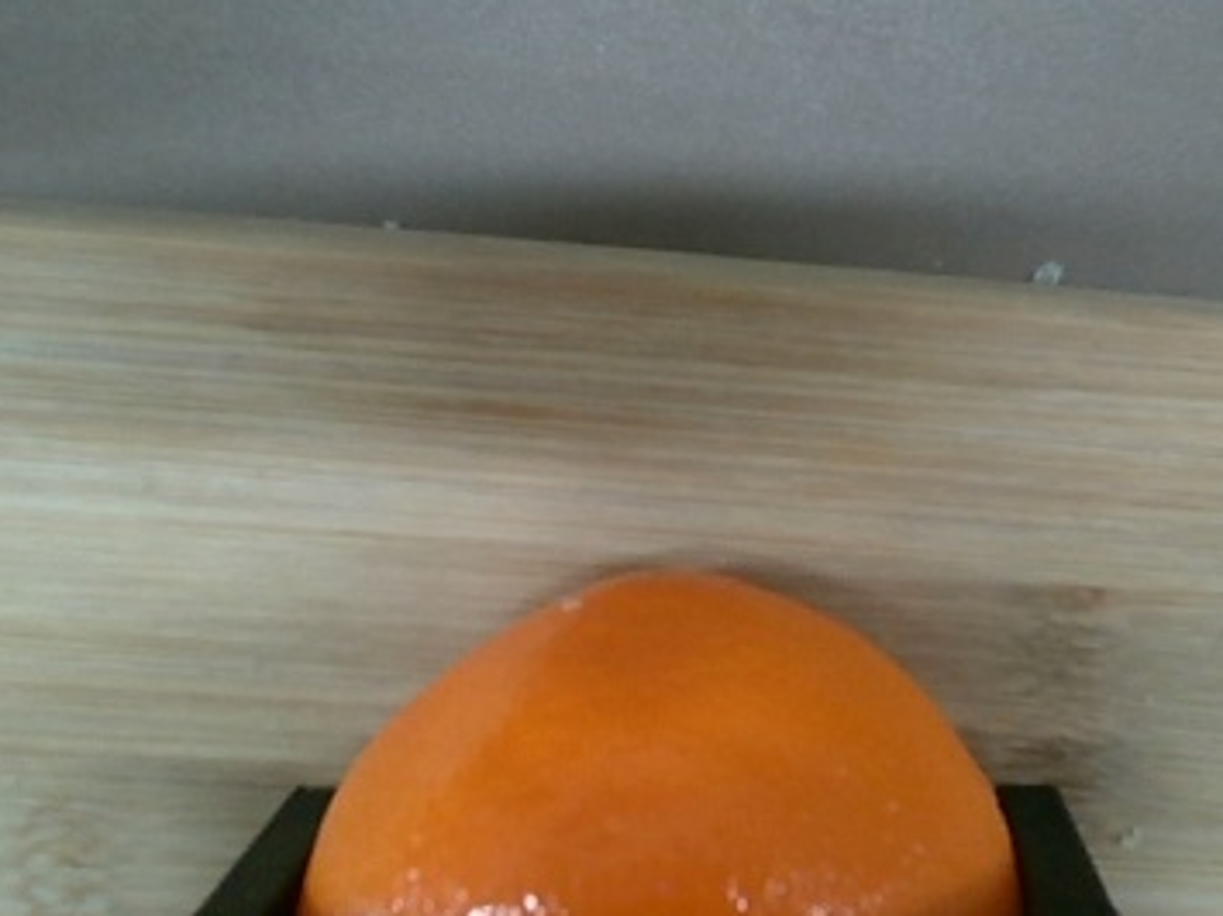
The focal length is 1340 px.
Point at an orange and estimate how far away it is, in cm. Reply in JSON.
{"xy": [666, 883], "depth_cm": 11.6}
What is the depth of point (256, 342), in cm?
15.7
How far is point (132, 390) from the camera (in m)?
0.157
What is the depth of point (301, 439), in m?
0.159
